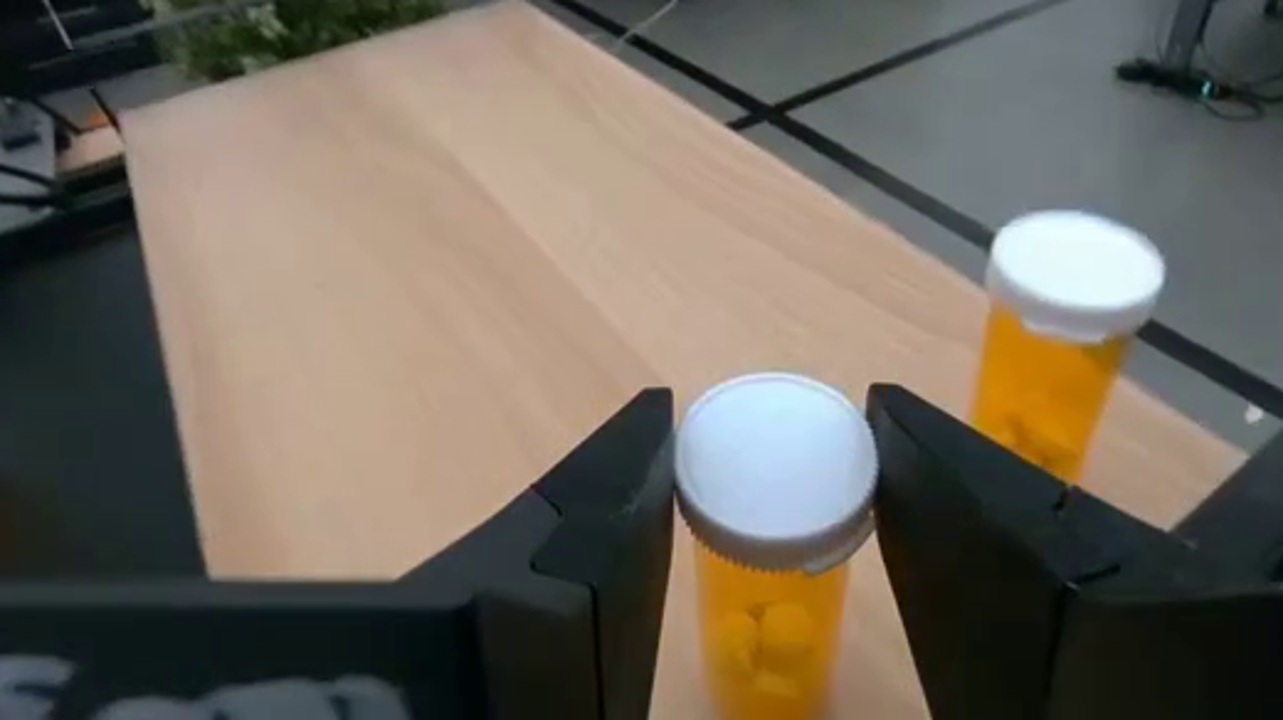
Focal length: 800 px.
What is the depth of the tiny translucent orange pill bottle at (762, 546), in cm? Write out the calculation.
Physical span ~ 1.9 cm
Endpoints: (699, 546), (859, 546)
Span in the image = 859 - 699 = 160 px
Depth = focal length * physical span / span in the image = 800 * 1.9 / 160 = 9.5 cm
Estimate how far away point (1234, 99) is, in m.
2.130
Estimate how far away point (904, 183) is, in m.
1.950
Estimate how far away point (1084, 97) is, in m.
2.207
